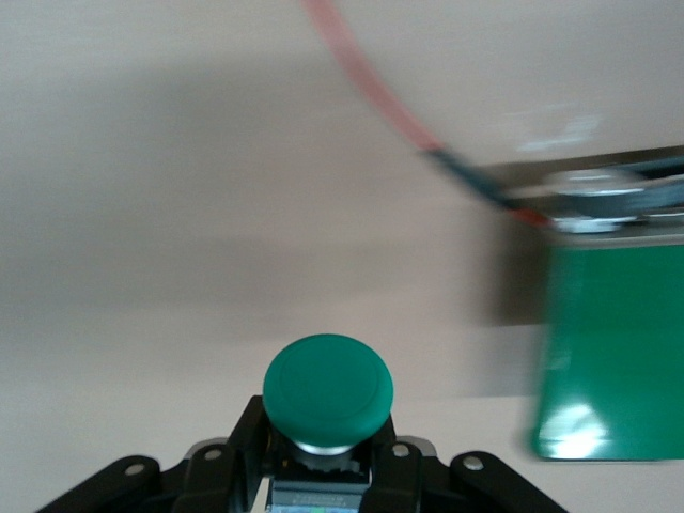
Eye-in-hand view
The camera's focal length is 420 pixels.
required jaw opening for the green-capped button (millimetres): 37
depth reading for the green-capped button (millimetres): 117
